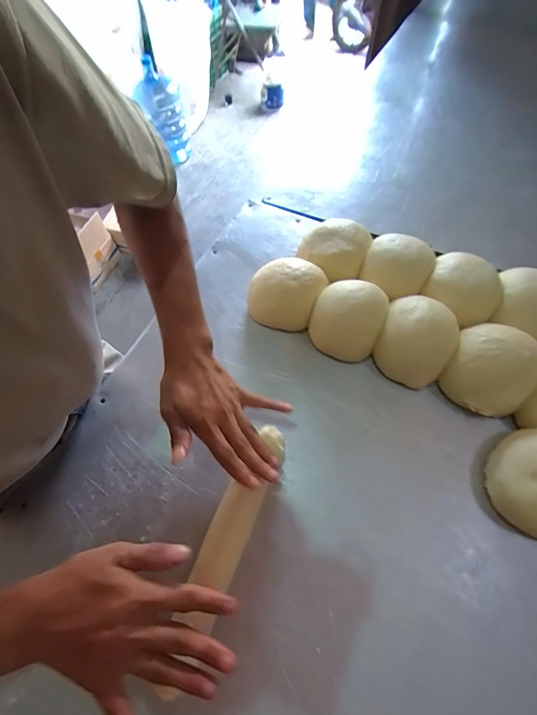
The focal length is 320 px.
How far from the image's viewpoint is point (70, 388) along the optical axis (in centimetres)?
30.0

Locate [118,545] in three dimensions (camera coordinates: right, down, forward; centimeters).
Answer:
(-12.7, 16.0, 27.1)

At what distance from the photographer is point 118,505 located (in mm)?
363

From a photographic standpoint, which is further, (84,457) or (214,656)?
(84,457)

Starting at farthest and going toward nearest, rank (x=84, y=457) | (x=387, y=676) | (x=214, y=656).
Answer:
(x=84, y=457), (x=387, y=676), (x=214, y=656)

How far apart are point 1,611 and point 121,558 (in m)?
0.081

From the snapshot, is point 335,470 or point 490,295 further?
point 490,295

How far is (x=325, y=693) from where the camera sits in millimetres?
281

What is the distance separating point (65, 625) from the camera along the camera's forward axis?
23.5cm

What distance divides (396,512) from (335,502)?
67mm

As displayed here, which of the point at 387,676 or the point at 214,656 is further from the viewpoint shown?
the point at 387,676

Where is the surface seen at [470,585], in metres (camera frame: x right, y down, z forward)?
(0.200, 0.226, 0.316)

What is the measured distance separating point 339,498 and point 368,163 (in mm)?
640

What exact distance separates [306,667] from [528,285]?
49.3 cm

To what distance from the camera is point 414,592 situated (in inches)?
12.34

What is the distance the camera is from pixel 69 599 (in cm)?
24.1

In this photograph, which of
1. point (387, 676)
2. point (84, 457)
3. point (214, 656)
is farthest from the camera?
point (84, 457)

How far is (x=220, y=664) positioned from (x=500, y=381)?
38.3 centimetres

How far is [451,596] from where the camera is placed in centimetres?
31.2

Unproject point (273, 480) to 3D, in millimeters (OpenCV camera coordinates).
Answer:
(5, 123, 319)

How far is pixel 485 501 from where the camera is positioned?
352mm

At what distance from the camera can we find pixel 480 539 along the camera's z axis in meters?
0.334

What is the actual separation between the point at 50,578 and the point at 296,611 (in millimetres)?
219
